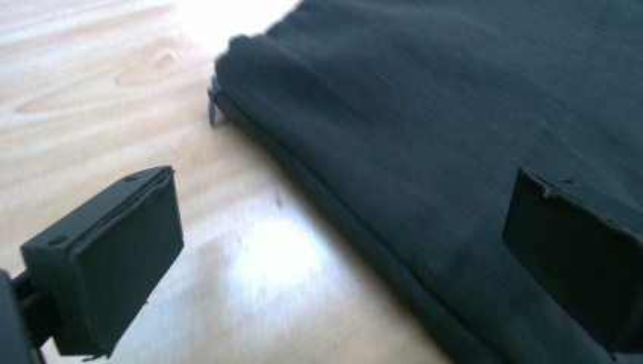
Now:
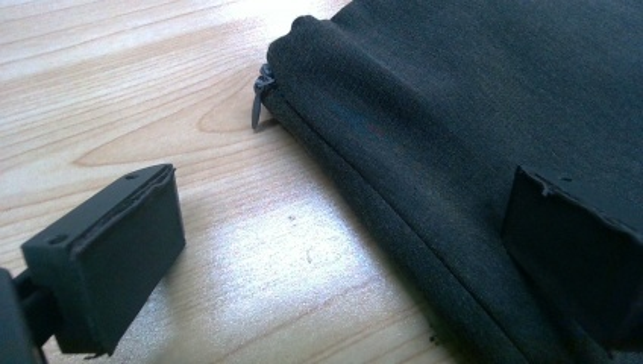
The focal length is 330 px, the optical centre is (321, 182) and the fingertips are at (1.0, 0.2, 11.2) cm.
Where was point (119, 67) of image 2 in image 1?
[51, 44]
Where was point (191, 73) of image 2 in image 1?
[110, 46]
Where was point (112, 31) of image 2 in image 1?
[45, 18]
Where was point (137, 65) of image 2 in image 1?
[66, 43]
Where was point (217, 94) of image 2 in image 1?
[131, 61]
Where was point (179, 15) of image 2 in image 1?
[102, 6]
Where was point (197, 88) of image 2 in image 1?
[114, 56]
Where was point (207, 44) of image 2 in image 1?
[124, 26]
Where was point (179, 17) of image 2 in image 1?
[101, 7]
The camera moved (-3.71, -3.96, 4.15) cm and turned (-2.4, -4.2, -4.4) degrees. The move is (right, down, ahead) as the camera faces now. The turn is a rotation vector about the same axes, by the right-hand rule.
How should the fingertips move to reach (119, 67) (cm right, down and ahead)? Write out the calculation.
Same point in image 1: (51, 44)
Lens distortion: small
With the camera's turn undone = (51, 44) rotated by (2.4, 4.2, 4.4) degrees = (96, 17)
Parallax in y = 17 - 67 = -50 px
Pixels from centre = 17 - 182 = -165 px
Depth = (focal length · move down - pixels from centre · move ahead) / parallax = (330 · (-3.96) - (-165) · 4.15) / (-50) = (-1306.8 - (-684.75)) / (-50) = -622.05 / (-50) = 12.4 cm
Right of the camera ≈ -7.7 cm
Down from the camera ≈ -4.4 cm
From the fingertips = (right, down, depth) - fingertips = (-7.7, -4.4, 12.4) - (1.0, 0.2, 11.2) = (-8.7, -4.6, 1.2) cm
Between the fingers? no
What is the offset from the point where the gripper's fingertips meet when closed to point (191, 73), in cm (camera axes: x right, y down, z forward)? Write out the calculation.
Same point in image 1: (110, 46)
Lens distortion: small
With the camera's turn undone = (110, 46) rotated by (2.4, 4.2, 4.4) degrees = (150, 21)
Parallax in y = 21 - 73 = -52 px
Pixels from centre = 21 - 182 = -161 px
Depth = (focal length · move down - pixels from centre · move ahead) / parallax = (330 · (-3.96) - (-161) · 4.15) / (-52) = (-1306.8 - (-668.15)) / (-52) = -638.65 / (-52) = 12.3 cm
Right of the camera = (x - centre x) · depth / focal length = (191 - 321) · 12.3 / 330 = -4.8 cm
Down from the camera = (y - centre y) · depth / focal length = (73 - 182) · 12.3 / 330 = -4.1 cm
From the fingertips = (right, down, depth) - fingertips = (-4.8, -4.1, 12.3) - (1.0, 0.2, 11.2) = (-5.8, -4.3, 1.1) cm
Between the fingers? no
